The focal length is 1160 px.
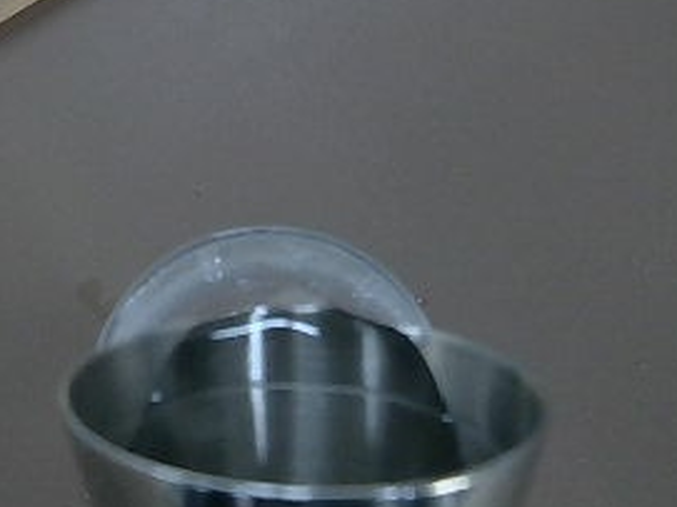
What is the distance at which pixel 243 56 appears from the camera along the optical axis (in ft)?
1.416

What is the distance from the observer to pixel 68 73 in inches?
16.82

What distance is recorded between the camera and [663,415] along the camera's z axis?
40.1cm

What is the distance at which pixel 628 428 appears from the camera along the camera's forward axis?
1.311 feet

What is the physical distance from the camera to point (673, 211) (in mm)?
421

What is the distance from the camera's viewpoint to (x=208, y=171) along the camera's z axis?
1.373 ft

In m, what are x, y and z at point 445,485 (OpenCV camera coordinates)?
(0.017, 0.038, 0.200)

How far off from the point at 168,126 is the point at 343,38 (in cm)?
7.4

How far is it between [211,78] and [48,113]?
0.062 m

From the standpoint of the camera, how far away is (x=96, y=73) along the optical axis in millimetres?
428

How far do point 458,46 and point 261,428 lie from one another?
235 millimetres

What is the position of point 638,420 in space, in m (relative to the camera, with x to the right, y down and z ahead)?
(0.097, 0.054, 0.400)

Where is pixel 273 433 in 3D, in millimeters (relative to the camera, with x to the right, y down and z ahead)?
(-13, 36, 238)

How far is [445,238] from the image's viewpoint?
0.415 meters

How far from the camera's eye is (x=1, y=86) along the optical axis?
42.5 cm

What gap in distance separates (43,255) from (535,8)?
8.02 inches
